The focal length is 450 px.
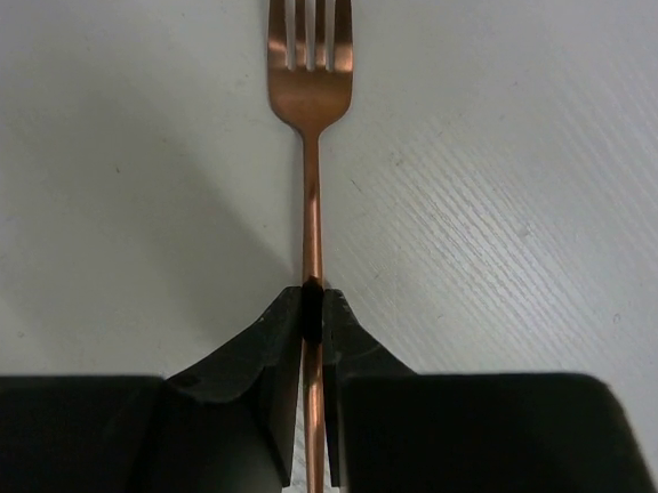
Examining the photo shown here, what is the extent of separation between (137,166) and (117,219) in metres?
0.019

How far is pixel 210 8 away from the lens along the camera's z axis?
0.137m

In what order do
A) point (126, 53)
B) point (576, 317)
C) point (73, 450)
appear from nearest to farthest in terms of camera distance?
point (73, 450) < point (126, 53) < point (576, 317)

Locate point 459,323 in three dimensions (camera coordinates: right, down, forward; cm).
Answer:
(4.6, 2.7, 15.6)

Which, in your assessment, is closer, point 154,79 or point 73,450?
point 73,450

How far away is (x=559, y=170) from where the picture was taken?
0.150 m

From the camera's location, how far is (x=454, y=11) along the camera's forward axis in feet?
0.462

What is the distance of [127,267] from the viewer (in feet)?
0.484

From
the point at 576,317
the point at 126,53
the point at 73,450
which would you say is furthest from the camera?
the point at 576,317

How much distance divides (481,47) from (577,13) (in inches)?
1.32

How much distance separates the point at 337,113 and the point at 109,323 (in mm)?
102

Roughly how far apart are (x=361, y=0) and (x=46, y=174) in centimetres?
11.3

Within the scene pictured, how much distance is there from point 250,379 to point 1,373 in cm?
12.9

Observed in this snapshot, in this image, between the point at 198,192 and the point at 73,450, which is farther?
the point at 198,192

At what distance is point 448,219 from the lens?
0.150m

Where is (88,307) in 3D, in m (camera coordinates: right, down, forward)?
(-0.080, 0.020, 0.149)

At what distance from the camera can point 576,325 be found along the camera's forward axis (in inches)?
6.25

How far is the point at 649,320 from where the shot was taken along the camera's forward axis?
160 millimetres

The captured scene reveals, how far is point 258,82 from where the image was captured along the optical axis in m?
0.141

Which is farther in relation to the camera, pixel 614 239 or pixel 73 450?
pixel 614 239

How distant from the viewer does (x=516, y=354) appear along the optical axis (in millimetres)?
159

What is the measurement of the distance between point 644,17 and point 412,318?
4.95 inches

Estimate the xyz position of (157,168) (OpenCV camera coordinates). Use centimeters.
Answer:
(-5.5, -2.5, 14.3)
